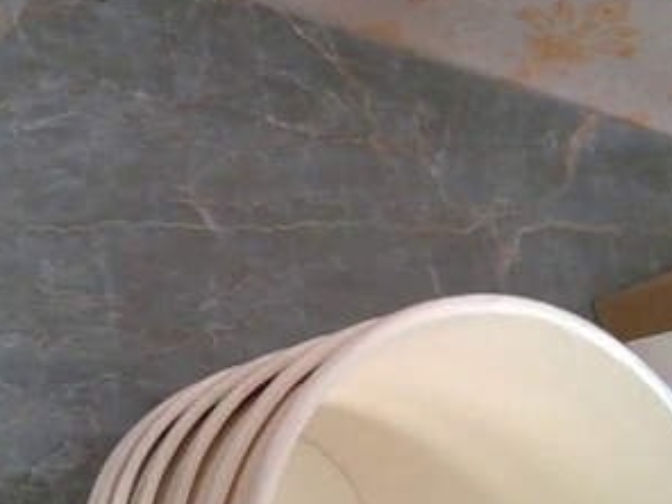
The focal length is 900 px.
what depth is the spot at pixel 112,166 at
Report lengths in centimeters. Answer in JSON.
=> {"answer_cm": 33.3}
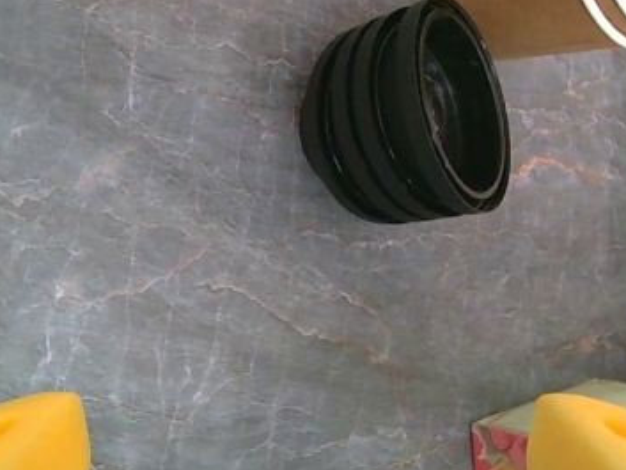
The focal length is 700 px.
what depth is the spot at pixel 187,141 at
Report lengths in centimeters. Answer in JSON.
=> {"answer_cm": 27.5}
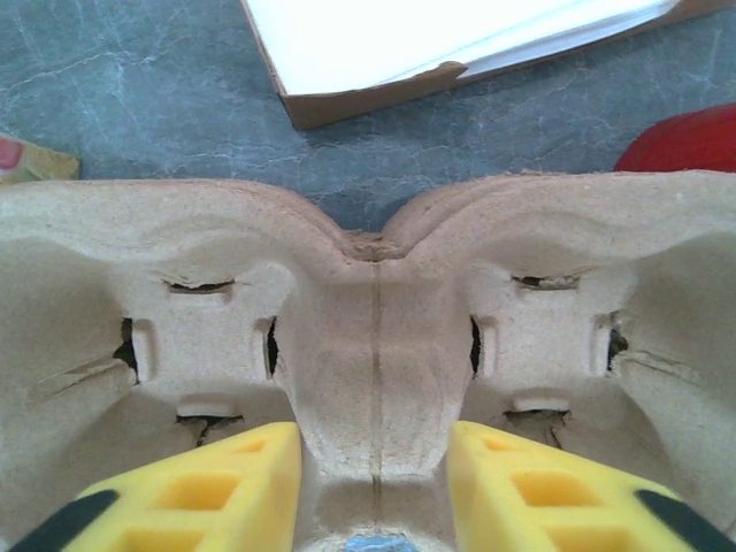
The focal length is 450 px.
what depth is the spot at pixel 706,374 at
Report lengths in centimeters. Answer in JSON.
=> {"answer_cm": 11.5}
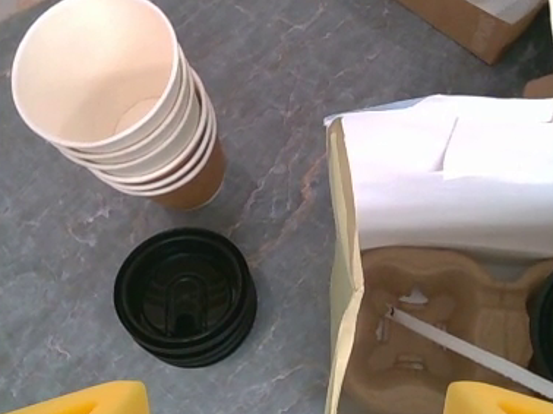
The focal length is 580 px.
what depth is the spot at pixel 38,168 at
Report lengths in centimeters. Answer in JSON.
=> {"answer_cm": 48.3}
